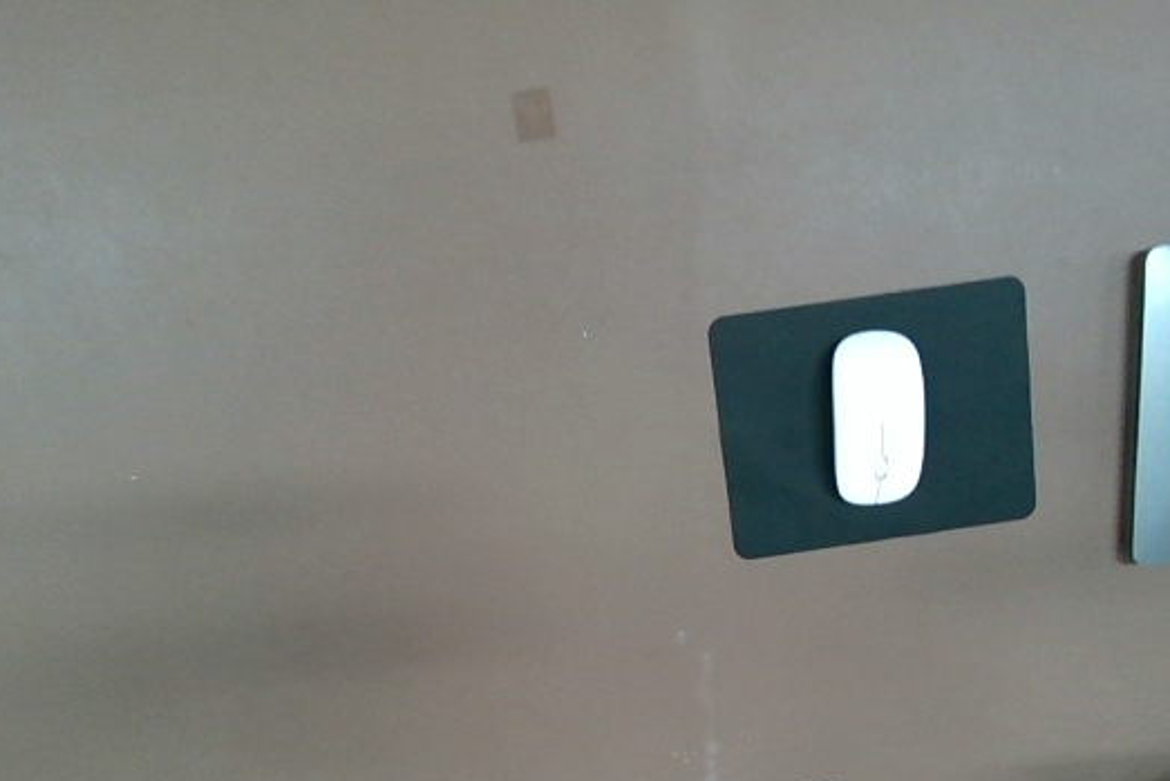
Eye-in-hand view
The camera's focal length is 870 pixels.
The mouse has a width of 0.060m.
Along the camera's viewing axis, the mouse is 0.557m out.
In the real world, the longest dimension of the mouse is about 0.115m.
